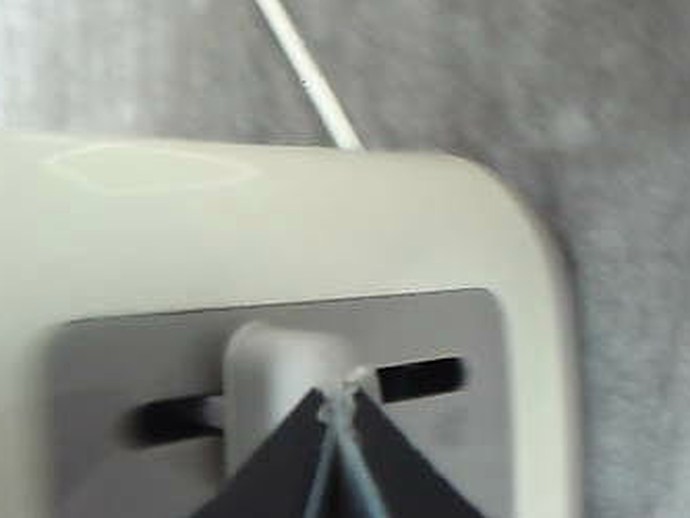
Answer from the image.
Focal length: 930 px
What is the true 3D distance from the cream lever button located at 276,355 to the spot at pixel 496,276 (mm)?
about 80mm

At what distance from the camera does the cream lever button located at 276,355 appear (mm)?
about 153mm

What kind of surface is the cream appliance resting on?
A grey, mottled surface

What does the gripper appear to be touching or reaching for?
A pale lever or knob

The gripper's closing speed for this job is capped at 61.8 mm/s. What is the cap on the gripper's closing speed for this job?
The closing speed is capped at 61.8 mm/s.

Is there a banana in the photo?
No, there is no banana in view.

